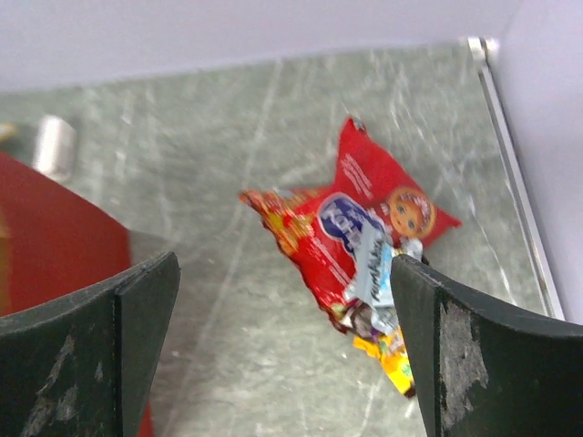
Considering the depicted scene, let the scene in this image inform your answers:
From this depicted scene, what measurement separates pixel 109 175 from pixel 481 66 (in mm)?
643

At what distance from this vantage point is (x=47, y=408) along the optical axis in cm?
7.2

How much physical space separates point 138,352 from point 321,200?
0.323 metres

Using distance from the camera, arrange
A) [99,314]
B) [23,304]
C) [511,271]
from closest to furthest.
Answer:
[99,314] → [23,304] → [511,271]

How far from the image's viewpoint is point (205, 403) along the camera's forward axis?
17.73 inches

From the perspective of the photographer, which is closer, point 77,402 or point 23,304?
point 77,402

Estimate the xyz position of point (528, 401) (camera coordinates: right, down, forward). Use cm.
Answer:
(4.1, 3.3, 6.3)

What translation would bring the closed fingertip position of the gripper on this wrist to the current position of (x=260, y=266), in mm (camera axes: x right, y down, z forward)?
(-51, 54, 357)

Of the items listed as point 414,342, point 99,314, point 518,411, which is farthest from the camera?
point 414,342

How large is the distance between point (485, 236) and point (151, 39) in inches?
23.65

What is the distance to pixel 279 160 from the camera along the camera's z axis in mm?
563

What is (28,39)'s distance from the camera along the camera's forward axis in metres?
0.574

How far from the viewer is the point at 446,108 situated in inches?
22.42

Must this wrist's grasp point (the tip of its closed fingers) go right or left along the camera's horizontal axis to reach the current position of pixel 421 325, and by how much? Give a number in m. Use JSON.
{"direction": "right", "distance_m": 0.042}

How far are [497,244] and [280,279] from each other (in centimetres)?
30.2

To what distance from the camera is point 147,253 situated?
52.9 centimetres

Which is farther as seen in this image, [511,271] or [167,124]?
[167,124]

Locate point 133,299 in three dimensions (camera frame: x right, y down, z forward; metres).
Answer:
(-0.050, 0.025, 0.107)

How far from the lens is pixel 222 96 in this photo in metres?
0.618

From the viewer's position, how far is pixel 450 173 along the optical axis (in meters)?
0.529

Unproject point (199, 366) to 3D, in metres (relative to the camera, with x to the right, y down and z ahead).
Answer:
(-0.130, 0.197, 0.467)

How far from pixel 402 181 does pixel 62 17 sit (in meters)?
0.563

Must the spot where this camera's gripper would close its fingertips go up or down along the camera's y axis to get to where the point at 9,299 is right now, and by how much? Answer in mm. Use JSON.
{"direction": "down", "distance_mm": 44}

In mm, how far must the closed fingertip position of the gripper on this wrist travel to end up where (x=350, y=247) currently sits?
274

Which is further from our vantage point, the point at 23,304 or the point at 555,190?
the point at 555,190

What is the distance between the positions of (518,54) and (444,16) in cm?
13.0

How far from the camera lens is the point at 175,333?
485 mm
